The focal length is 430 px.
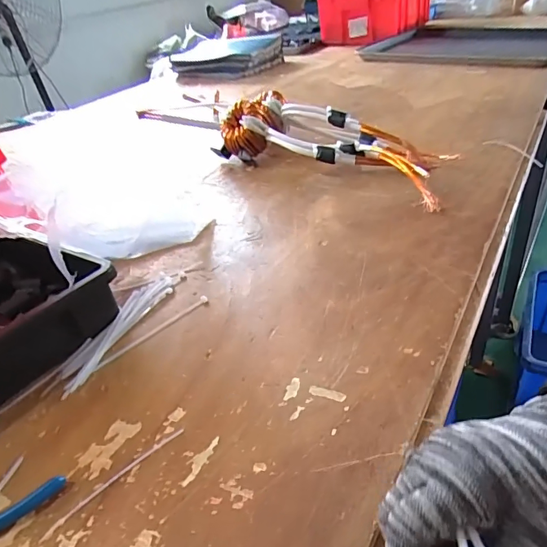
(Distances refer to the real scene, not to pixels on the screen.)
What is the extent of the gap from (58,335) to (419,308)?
35.0 centimetres

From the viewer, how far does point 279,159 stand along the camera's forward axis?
809mm

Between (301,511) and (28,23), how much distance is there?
2399 mm

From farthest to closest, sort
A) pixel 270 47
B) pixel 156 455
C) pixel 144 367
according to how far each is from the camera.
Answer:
pixel 270 47 > pixel 144 367 > pixel 156 455

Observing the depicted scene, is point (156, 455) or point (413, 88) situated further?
point (413, 88)

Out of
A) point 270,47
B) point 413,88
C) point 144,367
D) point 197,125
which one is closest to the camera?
point 144,367

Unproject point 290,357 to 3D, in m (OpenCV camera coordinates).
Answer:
(0.017, 0.079, 0.388)

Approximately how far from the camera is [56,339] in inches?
17.01

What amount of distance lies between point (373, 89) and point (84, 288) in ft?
2.895

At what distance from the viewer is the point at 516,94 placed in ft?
2.989

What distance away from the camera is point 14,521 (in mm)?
297

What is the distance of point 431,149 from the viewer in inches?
28.09

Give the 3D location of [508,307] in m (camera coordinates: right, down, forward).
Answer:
(0.763, 0.110, 1.294)

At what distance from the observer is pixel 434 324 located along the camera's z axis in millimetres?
384

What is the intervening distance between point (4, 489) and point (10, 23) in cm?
227.6

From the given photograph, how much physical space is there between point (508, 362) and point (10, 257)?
125.2 cm

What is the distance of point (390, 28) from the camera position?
63.92 inches

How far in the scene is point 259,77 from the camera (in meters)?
1.353

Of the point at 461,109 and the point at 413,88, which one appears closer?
the point at 461,109

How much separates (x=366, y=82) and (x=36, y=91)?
1.708 meters

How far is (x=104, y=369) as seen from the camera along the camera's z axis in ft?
1.364

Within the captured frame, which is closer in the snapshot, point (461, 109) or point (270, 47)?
point (461, 109)

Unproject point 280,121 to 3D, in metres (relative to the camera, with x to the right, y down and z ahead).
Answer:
(0.022, -0.269, 0.846)
